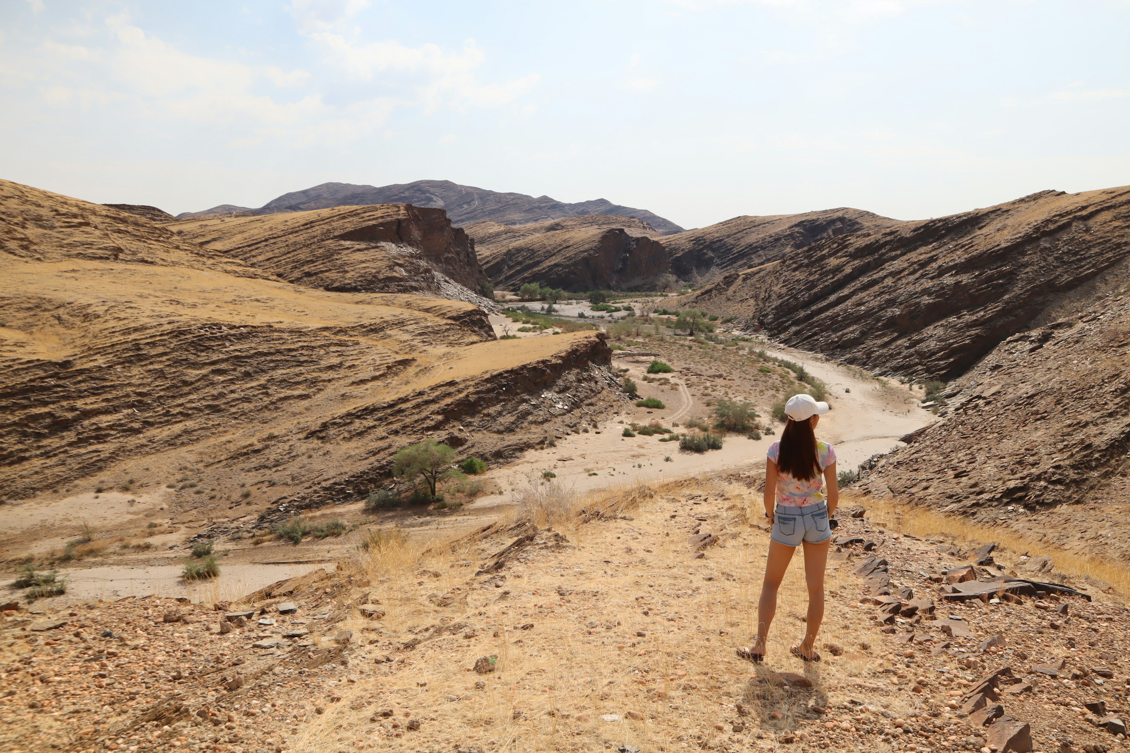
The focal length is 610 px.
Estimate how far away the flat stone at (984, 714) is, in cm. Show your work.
Edge pixels: (972, 722), (1003, 708)
True span ≈ 19.2 cm
Span in pixels = √((1003 − 972)² + (722 − 708)²) = 34 px
Distance = focal length × true span ÷ span in pixels = 610 × 19.2 ÷ 34 = 344.5 cm
